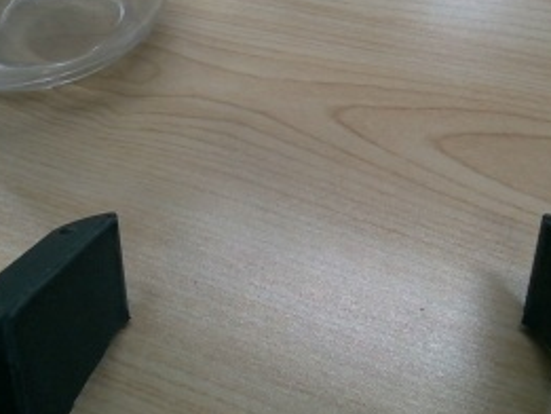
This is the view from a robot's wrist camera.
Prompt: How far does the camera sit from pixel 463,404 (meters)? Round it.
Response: Approx. 0.09 meters

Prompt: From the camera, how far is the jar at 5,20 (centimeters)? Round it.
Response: Approx. 15 centimeters

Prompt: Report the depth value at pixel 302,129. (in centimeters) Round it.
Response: Approx. 13 centimeters

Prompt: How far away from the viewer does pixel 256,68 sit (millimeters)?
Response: Approx. 139 millimeters

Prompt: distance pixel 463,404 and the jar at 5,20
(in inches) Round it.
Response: Approx. 7 inches

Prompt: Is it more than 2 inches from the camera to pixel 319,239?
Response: Yes

